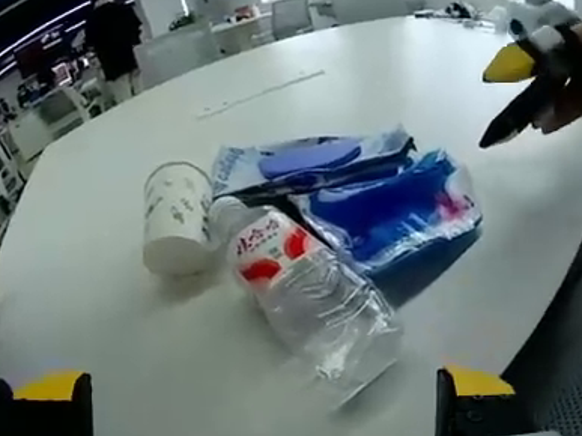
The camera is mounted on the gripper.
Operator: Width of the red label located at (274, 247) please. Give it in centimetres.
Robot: 4.4 centimetres
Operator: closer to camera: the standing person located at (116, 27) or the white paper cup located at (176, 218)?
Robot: The white paper cup sits closer.
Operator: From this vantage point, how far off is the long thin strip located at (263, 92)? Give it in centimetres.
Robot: Looks like 58.6 centimetres.
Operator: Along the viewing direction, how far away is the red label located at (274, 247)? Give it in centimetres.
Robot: Roughly 18.5 centimetres from the viewpoint.
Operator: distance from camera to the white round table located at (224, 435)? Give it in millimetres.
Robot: The white round table located at (224, 435) sits about 161 millimetres away.
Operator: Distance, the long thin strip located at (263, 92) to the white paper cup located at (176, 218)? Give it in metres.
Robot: Looks like 0.447 metres.
